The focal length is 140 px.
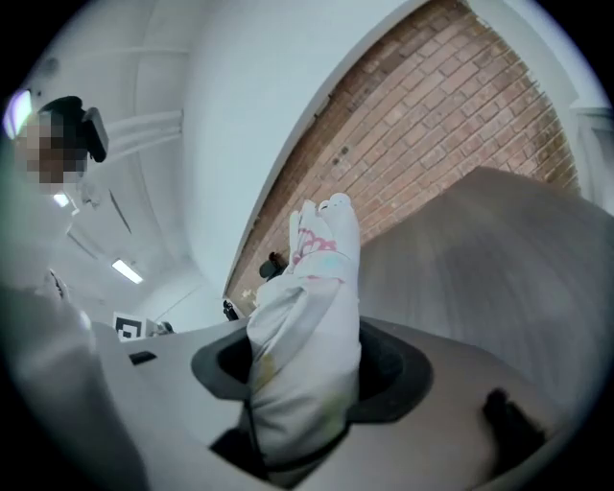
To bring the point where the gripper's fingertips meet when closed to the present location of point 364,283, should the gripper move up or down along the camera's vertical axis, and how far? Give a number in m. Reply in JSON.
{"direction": "down", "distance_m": 0.086}

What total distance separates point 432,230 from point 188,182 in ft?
7.314

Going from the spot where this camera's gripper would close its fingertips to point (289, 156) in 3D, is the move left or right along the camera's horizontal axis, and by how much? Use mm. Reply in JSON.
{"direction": "left", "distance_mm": 114}

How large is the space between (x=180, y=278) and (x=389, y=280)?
16.665 ft

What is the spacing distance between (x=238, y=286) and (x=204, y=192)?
186.0cm

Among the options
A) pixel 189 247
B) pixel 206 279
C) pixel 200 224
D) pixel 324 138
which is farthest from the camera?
pixel 206 279

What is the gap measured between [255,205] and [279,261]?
0.599 meters

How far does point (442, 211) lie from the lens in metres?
0.405

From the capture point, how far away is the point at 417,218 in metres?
0.533

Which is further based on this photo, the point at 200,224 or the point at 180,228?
the point at 180,228

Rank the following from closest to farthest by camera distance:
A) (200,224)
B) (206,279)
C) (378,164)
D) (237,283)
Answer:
(378,164)
(200,224)
(237,283)
(206,279)

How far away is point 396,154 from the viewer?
528mm

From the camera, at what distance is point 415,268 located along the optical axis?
13.41 inches

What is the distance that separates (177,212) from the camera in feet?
7.219

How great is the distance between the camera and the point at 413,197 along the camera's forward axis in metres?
0.576

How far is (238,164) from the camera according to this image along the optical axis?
0.842 meters

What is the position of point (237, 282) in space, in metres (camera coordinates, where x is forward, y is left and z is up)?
(2.438, 1.306, -0.680)

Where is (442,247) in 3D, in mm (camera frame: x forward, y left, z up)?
(303, -352, -7)

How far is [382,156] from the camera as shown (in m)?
0.564

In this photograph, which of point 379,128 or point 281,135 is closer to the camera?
point 379,128

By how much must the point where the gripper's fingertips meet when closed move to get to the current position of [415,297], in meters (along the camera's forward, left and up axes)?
(0.165, -0.245, -0.065)

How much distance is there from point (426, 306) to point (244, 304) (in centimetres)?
346.8

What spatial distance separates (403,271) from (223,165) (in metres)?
1.273

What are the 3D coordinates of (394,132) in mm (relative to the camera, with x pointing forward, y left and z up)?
(482, -372, 489)

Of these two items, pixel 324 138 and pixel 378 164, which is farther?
pixel 324 138

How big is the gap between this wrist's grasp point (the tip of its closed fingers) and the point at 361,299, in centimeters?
38.8

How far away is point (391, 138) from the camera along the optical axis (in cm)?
50.2
